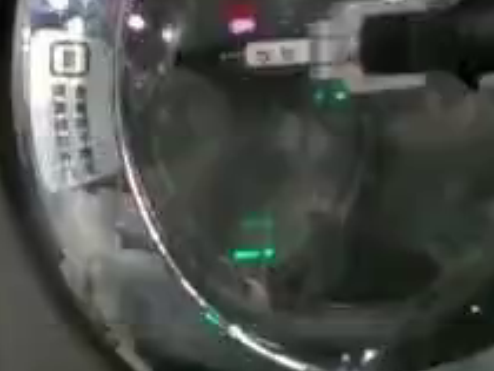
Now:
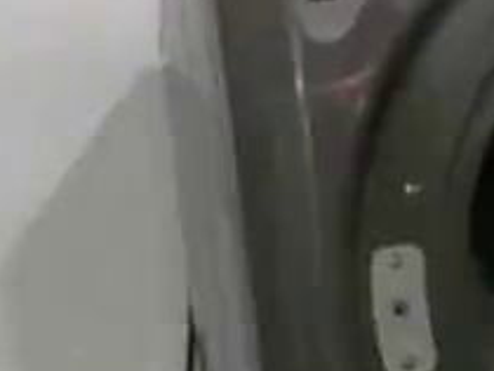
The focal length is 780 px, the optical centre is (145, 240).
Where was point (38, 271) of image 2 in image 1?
out of view
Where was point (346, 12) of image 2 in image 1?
out of view
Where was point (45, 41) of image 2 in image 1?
out of view
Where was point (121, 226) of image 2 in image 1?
out of view
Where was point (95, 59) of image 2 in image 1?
out of view
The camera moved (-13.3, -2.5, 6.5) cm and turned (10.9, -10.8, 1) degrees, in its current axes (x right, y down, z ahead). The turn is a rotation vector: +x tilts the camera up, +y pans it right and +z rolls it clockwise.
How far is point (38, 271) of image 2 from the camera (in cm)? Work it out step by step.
In image 1: out of view, so can't triangulate
Depth ≈ 133.5 cm
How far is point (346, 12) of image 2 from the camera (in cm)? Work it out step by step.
In image 1: out of view, so can't triangulate
Depth ≈ 50.8 cm
